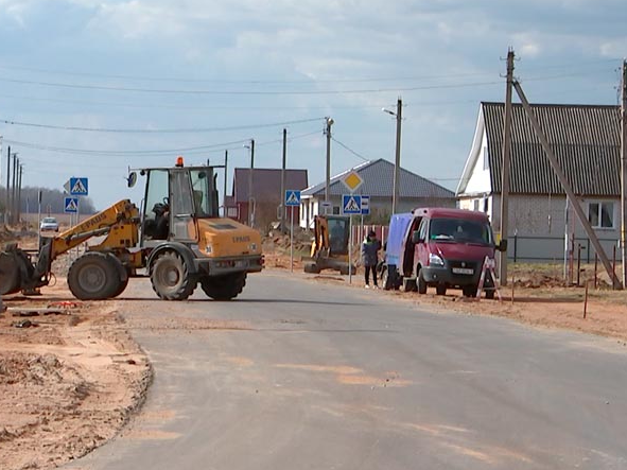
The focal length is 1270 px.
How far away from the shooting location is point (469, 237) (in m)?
34.1

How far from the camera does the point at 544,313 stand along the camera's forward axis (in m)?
27.8

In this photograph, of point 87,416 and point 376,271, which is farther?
point 376,271

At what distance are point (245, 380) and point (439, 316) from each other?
1137 cm

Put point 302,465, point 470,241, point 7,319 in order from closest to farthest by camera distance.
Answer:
point 302,465 → point 7,319 → point 470,241

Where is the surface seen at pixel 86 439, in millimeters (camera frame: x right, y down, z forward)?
(-1855, 1677, 10280)

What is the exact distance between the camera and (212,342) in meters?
18.4

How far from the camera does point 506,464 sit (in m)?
9.61

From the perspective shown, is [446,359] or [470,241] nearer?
[446,359]

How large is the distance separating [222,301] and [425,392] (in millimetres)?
15243

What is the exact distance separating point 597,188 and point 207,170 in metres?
37.7

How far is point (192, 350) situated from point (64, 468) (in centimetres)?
819

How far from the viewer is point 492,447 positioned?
10300 millimetres

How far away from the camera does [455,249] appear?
1316 inches

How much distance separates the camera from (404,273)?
36435 mm

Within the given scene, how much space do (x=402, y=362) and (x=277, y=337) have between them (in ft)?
11.3

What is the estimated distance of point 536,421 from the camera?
11685 mm

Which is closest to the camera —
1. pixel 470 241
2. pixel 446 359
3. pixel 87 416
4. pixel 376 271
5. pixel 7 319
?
pixel 87 416

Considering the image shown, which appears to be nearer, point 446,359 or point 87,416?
point 87,416

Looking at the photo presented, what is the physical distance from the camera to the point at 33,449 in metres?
9.78

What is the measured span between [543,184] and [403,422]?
168ft

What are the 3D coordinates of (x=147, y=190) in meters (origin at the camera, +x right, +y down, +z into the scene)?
(-3.73, -1.01, 28.45)

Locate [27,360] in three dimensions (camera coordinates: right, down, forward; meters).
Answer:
(-3.50, 1.53, 15.32)
